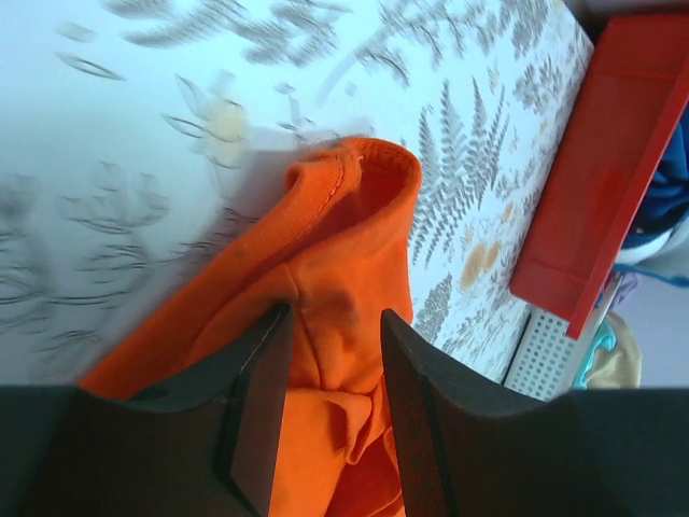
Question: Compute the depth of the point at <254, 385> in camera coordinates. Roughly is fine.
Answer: ~8 cm

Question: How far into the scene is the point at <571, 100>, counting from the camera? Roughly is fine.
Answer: ~36 cm

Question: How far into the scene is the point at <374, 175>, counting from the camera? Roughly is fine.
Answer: ~15 cm

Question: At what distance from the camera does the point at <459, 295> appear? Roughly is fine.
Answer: ~32 cm

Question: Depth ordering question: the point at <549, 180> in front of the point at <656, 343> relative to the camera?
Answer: yep

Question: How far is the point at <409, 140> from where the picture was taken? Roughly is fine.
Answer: ~18 cm

